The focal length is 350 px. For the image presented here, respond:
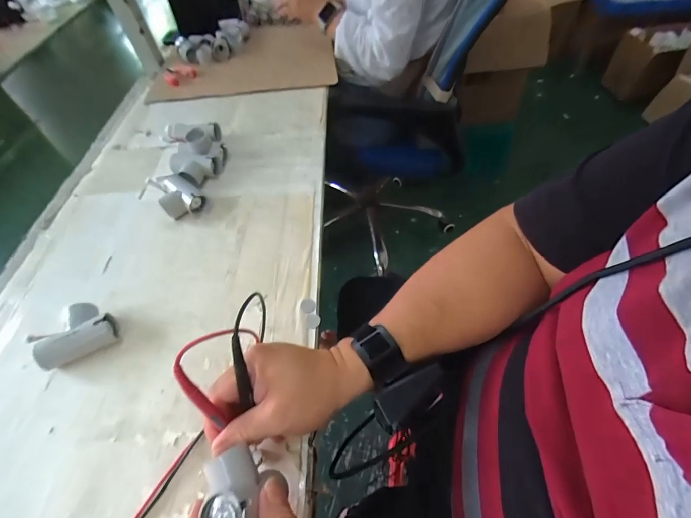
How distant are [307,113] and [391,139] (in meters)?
0.360

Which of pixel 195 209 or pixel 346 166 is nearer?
pixel 195 209

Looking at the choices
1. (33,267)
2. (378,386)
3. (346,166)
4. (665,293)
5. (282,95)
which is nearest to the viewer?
(665,293)

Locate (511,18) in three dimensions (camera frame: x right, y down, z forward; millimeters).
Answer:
(527, -762, 1099)

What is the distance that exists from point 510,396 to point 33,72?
6.019ft

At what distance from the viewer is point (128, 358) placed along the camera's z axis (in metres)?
0.392

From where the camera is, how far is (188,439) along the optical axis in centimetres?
33.6

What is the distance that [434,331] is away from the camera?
319mm

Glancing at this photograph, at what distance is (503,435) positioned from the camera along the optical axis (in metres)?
0.271

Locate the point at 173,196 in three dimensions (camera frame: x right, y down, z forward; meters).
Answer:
(-0.256, -0.093, 0.513)

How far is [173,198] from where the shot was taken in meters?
0.512

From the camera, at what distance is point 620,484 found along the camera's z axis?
0.197m

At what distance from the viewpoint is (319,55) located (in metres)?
0.901

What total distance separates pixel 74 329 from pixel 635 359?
0.493 meters

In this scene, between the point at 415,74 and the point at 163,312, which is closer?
the point at 163,312

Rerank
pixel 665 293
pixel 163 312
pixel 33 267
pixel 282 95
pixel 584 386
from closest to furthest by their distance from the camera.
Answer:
1. pixel 665 293
2. pixel 584 386
3. pixel 163 312
4. pixel 33 267
5. pixel 282 95

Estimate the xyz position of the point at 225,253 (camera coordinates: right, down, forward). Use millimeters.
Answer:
(-165, -7, 477)

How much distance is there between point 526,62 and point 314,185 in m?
1.190

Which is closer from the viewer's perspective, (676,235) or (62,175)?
(676,235)

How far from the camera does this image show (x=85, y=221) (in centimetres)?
52.2

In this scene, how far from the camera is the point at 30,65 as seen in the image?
1.280 m

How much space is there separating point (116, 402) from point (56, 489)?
0.261ft

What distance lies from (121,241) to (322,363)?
0.380 metres
